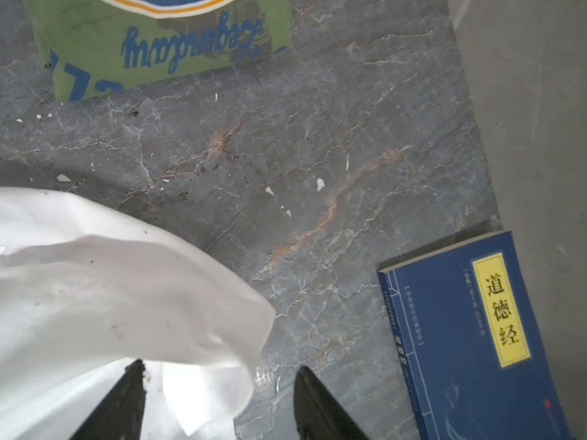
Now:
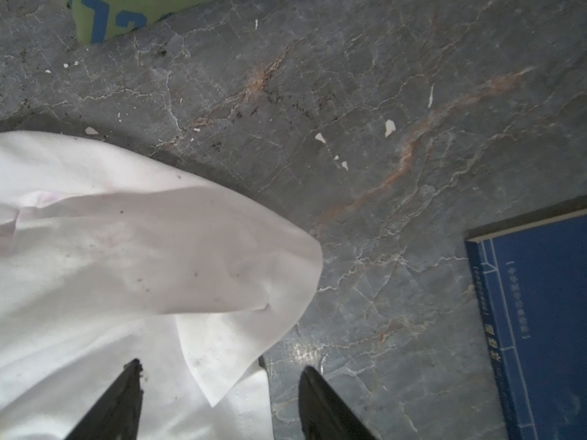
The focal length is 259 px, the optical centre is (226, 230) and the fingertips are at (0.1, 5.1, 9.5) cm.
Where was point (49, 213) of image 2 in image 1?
[16, 261]
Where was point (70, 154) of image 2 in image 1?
[40, 209]
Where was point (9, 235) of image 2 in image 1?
out of view
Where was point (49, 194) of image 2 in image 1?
[17, 247]
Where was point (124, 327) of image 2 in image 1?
[98, 372]
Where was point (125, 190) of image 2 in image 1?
[96, 235]
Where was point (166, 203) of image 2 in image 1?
[135, 255]
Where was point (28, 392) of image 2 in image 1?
out of view
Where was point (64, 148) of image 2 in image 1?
[34, 204]
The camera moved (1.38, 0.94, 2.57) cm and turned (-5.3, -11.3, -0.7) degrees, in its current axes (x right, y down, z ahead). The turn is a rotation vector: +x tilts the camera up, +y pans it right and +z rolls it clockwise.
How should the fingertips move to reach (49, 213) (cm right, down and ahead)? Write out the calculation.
Same point in image 1: (16, 261)
Lens distortion: small
With the camera's turn undone = (16, 261) rotated by (5.3, 11.3, 0.7) degrees = (91, 233)
Shift in x = 91 - 49 = 42 px
Pixels from centre = 91 - 226 = -135 px
Depth = (focal length * move right - pixels from centre * move ahead) / shift = (259 * 1.38 - (-135) * 2.57) / 42 = (357.42 - (-346.95)) / 42 = 704.37 / 42 = 16.8 cm
Right of the camera = (x - centre x) * depth / focal length = (49 - 226) * 16.8 / 259 = -11.5 cm
Down from the camera = (y - centre y) * depth / focal length = (213 - 230) * 16.8 / 259 = -1.1 cm
Offset = (right, down, depth) - fingertips = (-11.5, -1.1, 16.8) - (0.1, 5.1, 9.5) = (-11.6, -6.2, 7.3) cm
Between the fingers? no
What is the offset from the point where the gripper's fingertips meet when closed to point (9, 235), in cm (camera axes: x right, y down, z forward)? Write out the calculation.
Same point in image 1: out of view, so can't triangulate
Estimated depth ~ 17.2 cm
Right of the camera = (x - centre x) * depth / focal length = (9 - 226) * 17.2 / 259 = -14.4 cm
Down from the camera = (y - centre y) * depth / focal length = (235 - 230) * 17.2 / 259 = 0.3 cm
Offset = (right, down, depth) - fingertips = (-14.4, 0.3, 17.2) - (0.1, 5.1, 9.5) = (-14.5, -4.8, 7.7) cm
Between the fingers? no
